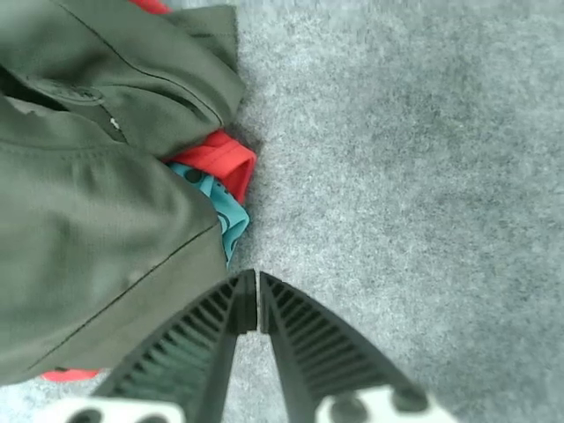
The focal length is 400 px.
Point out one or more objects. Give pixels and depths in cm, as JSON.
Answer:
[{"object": "dark olive shirt", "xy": [98, 203], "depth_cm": 16.2}]

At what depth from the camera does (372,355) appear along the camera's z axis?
90 mm

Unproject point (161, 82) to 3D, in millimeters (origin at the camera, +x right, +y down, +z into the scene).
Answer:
(-63, -69, 212)

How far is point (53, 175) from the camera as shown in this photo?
15.1 cm

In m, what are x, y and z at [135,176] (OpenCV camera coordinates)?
(-0.063, -0.015, 0.171)

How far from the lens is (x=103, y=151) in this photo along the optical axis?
0.166 metres

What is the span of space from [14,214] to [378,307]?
8.08 inches

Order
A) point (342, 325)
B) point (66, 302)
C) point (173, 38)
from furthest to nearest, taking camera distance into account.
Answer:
1. point (173, 38)
2. point (66, 302)
3. point (342, 325)

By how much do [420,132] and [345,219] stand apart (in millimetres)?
71

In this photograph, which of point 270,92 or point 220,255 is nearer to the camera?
point 220,255

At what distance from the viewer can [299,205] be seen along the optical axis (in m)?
0.259

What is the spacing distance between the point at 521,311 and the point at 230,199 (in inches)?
7.64

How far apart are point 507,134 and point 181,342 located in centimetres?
23.1

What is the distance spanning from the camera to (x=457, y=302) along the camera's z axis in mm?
254

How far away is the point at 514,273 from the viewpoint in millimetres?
248

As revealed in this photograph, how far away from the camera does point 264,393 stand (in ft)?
0.891

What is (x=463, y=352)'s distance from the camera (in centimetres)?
25.5

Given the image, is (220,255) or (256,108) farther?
(256,108)
